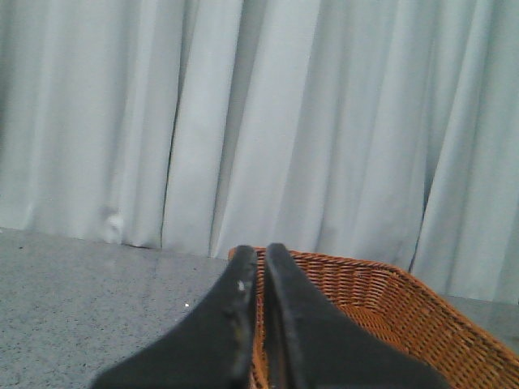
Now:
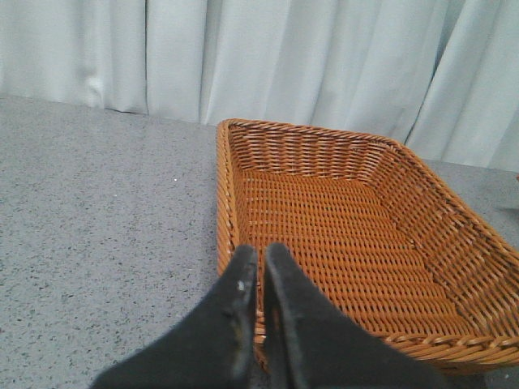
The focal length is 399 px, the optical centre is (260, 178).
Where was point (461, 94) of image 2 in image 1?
[453, 228]
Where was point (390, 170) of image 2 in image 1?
[396, 296]
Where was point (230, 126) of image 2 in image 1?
hidden
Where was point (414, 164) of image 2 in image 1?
[418, 288]
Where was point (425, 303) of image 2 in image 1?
out of view
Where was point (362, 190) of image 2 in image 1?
[371, 316]
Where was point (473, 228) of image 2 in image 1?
[483, 343]
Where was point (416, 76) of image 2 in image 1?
[408, 212]
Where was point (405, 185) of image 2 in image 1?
[412, 308]
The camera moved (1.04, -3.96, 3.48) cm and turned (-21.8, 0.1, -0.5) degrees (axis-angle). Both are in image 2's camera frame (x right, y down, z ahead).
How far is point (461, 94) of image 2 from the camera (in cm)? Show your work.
Match in image 1: (453, 228)
Lens distortion: small
Corrected for the turn = (453, 228) rotated by (21.8, -0.1, 0.5) degrees = (457, 75)
Disparity in y = 75 − 94 = -19 px
Pixels from centre = 75 − 178 = -103 px
Depth = (focal length × move down − pixels from centre × move ahead) ÷ disparity = (399 × (-3.96) − (-103) × 3.48) ÷ (-19) = (-1580.04 − (-358.44)) ÷ (-19) = -1221.6 ÷ (-19) = 64.3 cm
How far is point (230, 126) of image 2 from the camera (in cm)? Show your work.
Match in image 1: hidden, so can't triangulate
Depth by eye ≈ 47.6 cm
